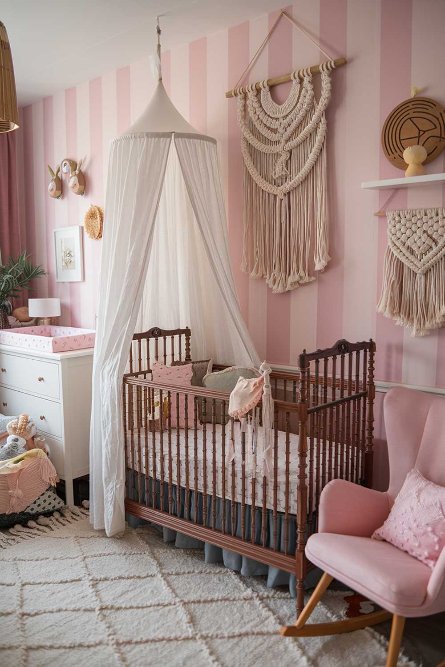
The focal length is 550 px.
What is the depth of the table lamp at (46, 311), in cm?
412.1
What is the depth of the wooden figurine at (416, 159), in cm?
245.3
